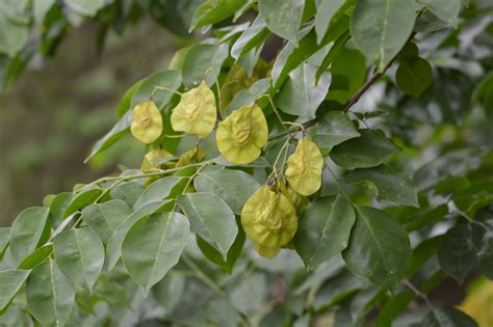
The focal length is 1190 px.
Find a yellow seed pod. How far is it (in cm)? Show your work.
Location: (268, 218)
Edge pixels: (256, 192), (282, 245)
Size in pixels = √((282 - 256)² + (245 - 192)²) = 59 px
True size ≈ 4.3 cm
Depth = focal length · true size / size in pixels = 1190 · 4.3 / 59 = 86.7 cm
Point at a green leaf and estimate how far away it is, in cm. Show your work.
Location: (154, 247)
Edge pixels: (132, 278), (178, 213)
Size in pixels = √((178 - 132)² + (278 - 213)²) = 80 px
True size ≈ 5.6 cm
Depth = focal length · true size / size in pixels = 1190 · 5.6 / 80 = 83.3 cm
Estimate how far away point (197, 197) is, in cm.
86.3
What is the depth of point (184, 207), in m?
0.859
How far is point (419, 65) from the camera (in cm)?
100.7
